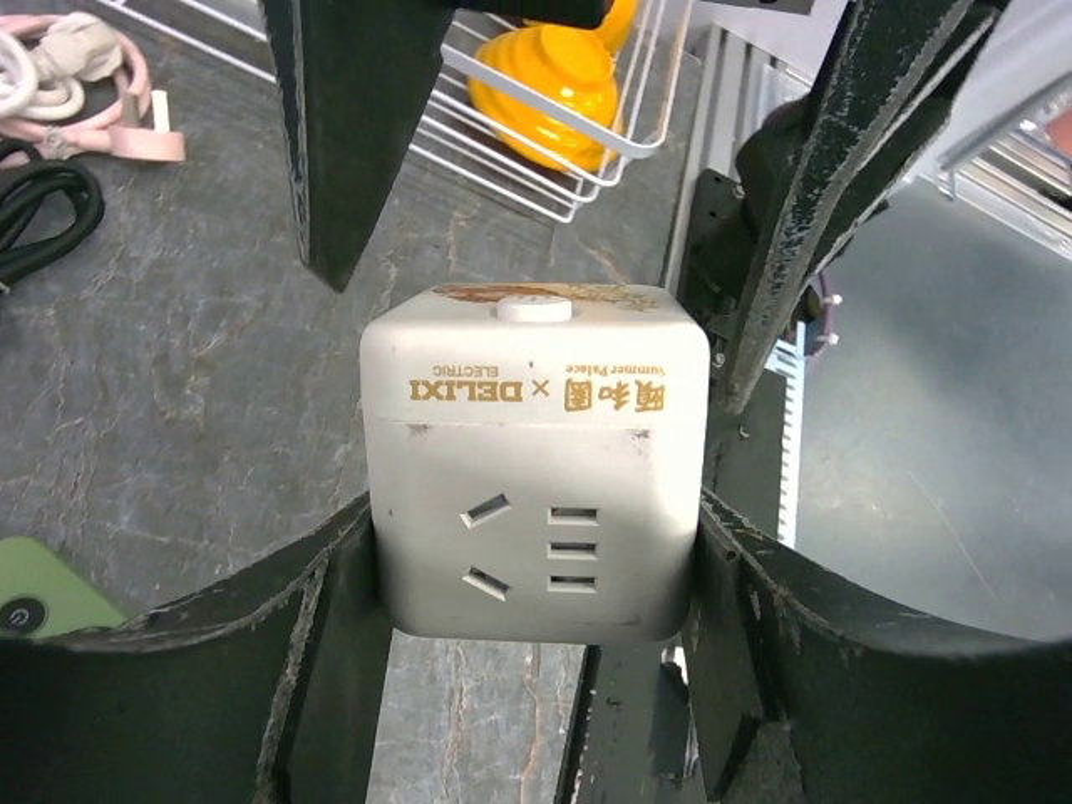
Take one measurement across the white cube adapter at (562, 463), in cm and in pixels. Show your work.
True size ≈ 5.3 cm
Endpoints: (369, 463), (700, 463)
Size in the image = 700 − 369 = 331 px
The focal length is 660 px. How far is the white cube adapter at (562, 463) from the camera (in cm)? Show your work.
Depth = focal length × true size / size in the image = 660 × 5.3 / 331 = 10.6 cm
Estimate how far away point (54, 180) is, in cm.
32.9
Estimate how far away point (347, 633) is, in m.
0.094
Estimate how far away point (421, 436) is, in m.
0.103
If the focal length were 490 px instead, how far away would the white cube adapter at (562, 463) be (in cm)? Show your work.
Depth = focal length × true size / size in the image = 490 × 5.3 / 331 = 7.8 cm
